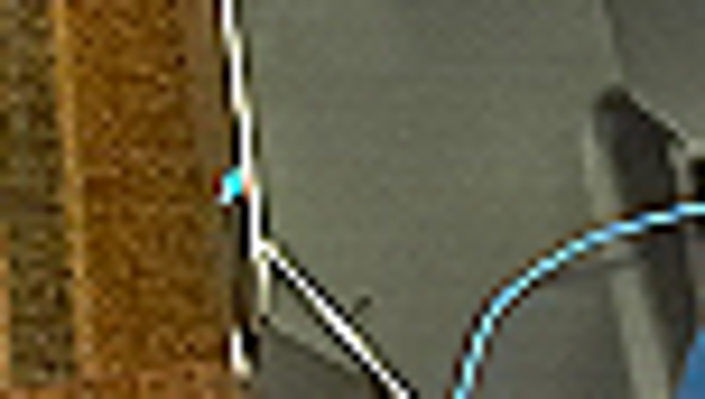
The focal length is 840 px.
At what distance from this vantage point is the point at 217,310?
2.418 ft

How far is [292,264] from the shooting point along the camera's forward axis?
43.0 centimetres

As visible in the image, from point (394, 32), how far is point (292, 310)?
0.537 feet

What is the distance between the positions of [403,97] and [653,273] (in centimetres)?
16.6

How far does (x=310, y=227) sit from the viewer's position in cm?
43.6

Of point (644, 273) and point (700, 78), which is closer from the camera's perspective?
point (644, 273)

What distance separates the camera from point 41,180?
2.398ft

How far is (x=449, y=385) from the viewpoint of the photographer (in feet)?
1.367

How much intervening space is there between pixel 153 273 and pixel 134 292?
0.020m

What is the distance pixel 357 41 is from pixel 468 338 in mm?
173

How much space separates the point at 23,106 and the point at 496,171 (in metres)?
0.441

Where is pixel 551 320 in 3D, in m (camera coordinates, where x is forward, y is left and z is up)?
(0.427, -0.103, -0.063)

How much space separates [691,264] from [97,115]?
50.5 centimetres

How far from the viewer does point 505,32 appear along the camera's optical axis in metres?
0.479

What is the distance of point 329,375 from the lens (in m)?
0.433

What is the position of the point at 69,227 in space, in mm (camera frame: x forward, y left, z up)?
(730, 219, -21)

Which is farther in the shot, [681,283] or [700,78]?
[700,78]

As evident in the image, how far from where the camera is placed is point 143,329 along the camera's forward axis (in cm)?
72.9

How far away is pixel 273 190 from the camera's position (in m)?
0.440

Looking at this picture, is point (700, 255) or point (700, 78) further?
point (700, 78)

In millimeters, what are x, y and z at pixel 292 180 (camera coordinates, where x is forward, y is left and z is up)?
(443, 29, 10)
